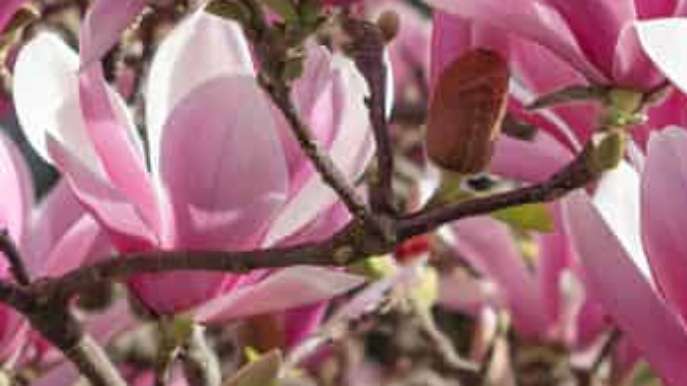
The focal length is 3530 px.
depth of the dried brown bud casing at (468, 113)
A. 69.1 in B. 15.8 in C. 144.3 in D. 33.1 in
D
What is the depth value of the surface at (270, 206)?
A. 7.8 in B. 34.3 in C. 16.4 in D. 3.8 in
B
Along the viewing direction, how far away is the surface at (587, 4)?
A. 64.2 in B. 33.2 in
B
how far is the dried brown bud casing at (468, 113) from the surface at (84, 103) in real life
A. 1.2 in B. 3.7 in C. 2.1 in
B
Give an estimate of the distance between the surface at (270, 206) and the surface at (587, 4).
A. 1.8 in B. 3.7 in
B
please estimate depth for the surface at (84, 103)
A. 73.6 in B. 34.2 in C. 15.9 in
B
Quick one: depth of the surface at (638, 258)?
A. 34.8 in B. 7.7 in C. 16.3 in D. 74.1 in
A
